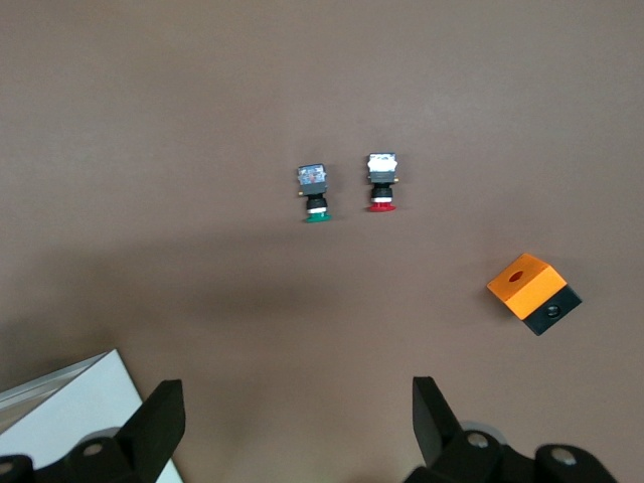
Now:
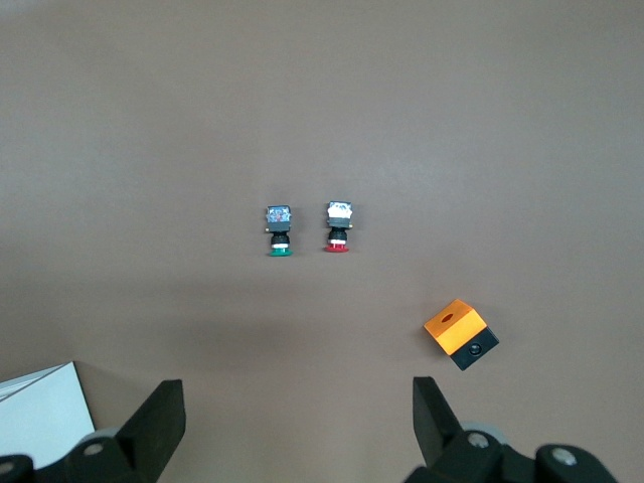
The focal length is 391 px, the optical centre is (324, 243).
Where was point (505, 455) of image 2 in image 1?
on the gripper
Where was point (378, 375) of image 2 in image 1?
[438, 343]
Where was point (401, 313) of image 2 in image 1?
[461, 274]
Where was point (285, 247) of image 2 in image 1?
[323, 211]
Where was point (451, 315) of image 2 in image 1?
[520, 273]
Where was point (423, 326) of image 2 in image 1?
[486, 286]
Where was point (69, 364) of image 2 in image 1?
[113, 352]
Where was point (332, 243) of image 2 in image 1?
[376, 201]
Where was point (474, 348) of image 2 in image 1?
[551, 310]
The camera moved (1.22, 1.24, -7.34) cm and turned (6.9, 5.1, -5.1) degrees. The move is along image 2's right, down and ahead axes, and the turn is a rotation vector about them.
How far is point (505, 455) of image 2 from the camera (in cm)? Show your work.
In image 1: it moves with the camera, so can't triangulate
Depth by eye ≈ 10.2 cm
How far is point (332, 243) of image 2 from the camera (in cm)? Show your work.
In image 1: (376, 201)
Lens distortion: small
With the camera's turn undone = (376, 201) rotated by (-6.9, -5.1, 5.1) degrees = (342, 252)
Parallax in x = 342 − 332 = 10 px
Pixels from centre = 342 − 324 = 18 px
Depth = (focal length × move right − pixels from centre × move ahead) ÷ parallax = (391 × 1.22 − 18 × (-7.34)) ÷ 10 = (477.02 − (-132.12)) ÷ 10 = 609.14 ÷ 10 = 60.9 cm
